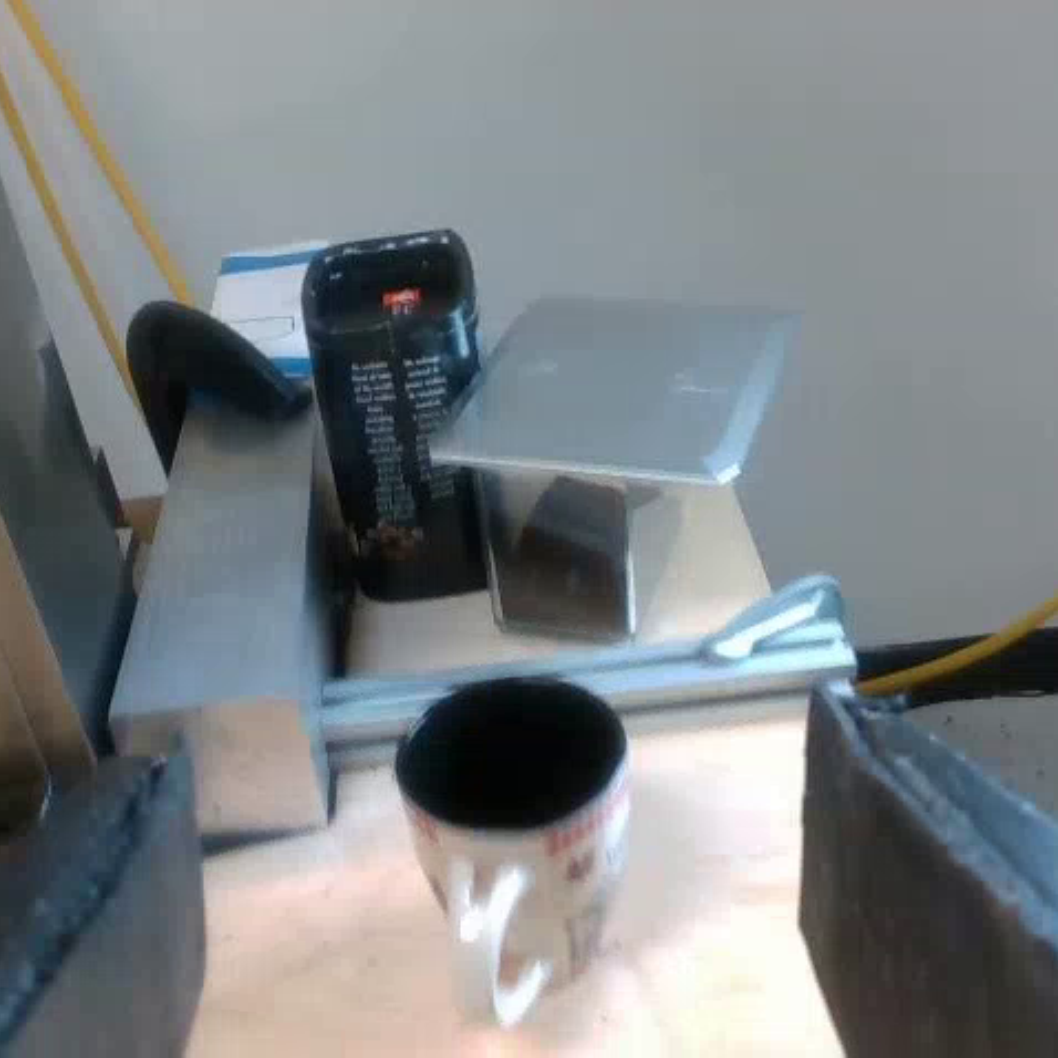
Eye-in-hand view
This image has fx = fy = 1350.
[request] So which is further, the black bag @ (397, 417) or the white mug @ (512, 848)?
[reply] The black bag.
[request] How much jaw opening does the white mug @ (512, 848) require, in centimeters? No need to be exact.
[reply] 7cm.
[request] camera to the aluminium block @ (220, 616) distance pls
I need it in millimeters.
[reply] 591mm.
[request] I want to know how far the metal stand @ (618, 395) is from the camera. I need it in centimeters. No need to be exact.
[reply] 61cm.
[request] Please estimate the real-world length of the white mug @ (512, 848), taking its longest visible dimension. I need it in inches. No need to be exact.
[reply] 5in.
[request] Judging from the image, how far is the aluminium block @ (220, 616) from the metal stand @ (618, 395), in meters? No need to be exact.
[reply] 0.20m.
